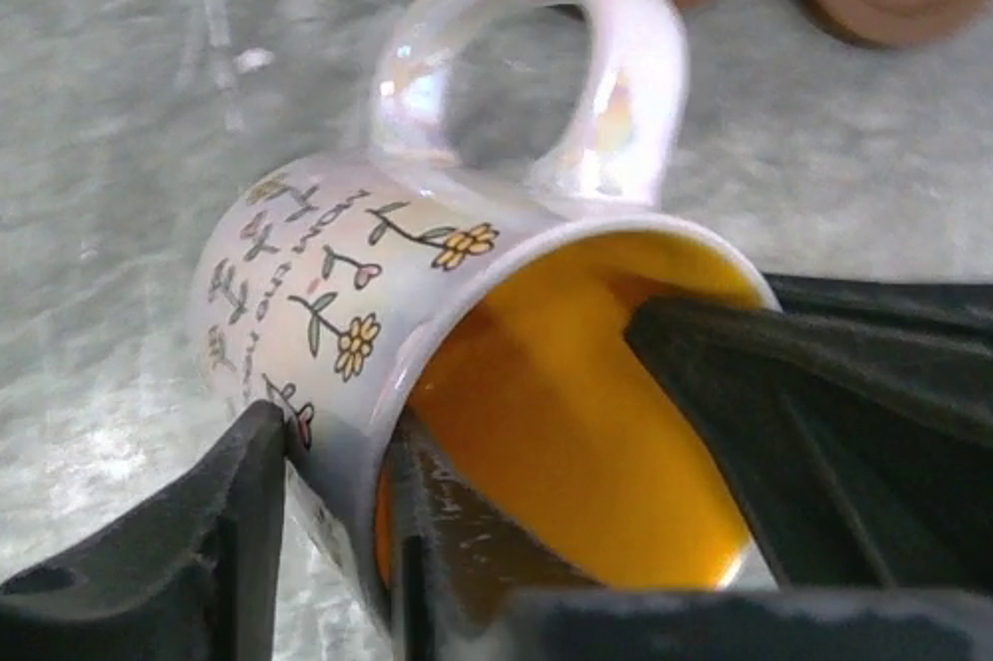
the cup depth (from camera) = 12.5 cm
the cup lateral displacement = 1.4 cm right
